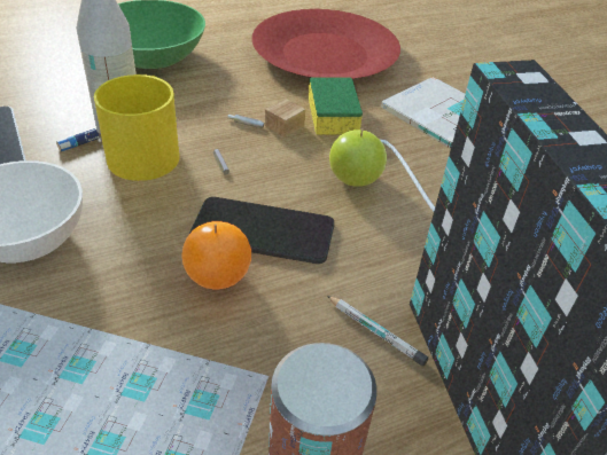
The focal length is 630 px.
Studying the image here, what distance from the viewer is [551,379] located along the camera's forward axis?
39.5cm

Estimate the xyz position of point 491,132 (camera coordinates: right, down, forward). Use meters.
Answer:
(0.132, -0.067, 0.435)

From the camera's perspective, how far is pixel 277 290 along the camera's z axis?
63.9 cm

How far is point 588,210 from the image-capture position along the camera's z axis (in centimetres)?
34.1

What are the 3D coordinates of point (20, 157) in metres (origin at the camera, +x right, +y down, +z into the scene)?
(-0.340, -0.084, 0.759)

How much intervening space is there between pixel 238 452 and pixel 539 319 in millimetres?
264

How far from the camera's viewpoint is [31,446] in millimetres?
505

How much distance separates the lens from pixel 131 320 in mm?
602

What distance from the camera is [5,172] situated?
68.0cm

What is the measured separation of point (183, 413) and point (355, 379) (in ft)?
0.575

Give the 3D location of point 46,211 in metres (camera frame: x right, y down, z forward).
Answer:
(-0.282, -0.018, 0.694)

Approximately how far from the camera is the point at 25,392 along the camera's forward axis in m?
0.540

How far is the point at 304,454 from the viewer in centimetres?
43.3

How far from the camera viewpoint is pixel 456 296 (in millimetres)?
522

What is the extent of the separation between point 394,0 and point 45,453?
3.244 ft

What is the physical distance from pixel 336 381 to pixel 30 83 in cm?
69.1
